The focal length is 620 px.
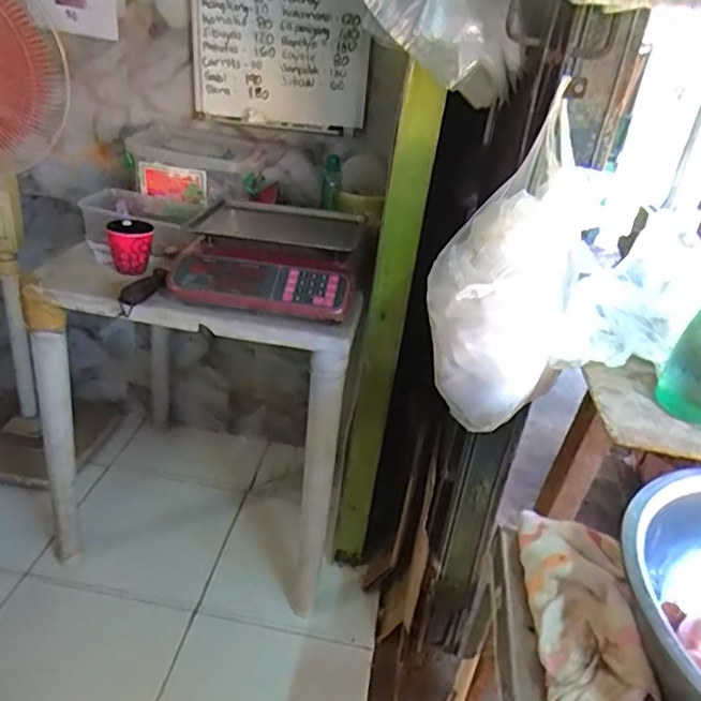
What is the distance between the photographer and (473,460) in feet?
3.711

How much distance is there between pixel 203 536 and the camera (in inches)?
56.94

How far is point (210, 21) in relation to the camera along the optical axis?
1.372 m

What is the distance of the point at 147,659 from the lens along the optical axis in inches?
49.89

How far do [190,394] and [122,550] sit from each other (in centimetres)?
49.7

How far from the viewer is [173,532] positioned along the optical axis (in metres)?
1.457

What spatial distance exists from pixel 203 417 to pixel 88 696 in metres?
0.777

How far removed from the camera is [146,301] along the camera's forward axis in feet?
3.391

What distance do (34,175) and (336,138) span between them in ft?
2.566

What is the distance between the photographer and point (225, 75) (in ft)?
4.605

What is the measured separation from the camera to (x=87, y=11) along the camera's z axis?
4.805ft

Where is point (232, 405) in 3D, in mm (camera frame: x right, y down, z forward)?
(-340, 159, 1792)

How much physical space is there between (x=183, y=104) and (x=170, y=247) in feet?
1.793

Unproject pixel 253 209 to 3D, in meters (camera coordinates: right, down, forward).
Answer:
(-0.199, -0.289, 1.281)

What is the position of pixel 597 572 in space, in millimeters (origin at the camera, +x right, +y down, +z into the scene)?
(243, 219, 615)

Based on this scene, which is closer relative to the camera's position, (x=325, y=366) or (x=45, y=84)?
(x=325, y=366)

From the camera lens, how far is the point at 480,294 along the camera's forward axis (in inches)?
30.05

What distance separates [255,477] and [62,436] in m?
0.586

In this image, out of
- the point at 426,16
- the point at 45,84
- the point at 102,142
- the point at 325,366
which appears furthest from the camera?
the point at 102,142

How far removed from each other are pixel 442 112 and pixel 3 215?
37.82 inches

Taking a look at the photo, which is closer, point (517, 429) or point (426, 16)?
point (426, 16)

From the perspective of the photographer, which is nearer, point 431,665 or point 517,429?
point 517,429

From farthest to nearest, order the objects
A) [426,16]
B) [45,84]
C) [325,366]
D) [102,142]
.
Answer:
[102,142], [45,84], [325,366], [426,16]
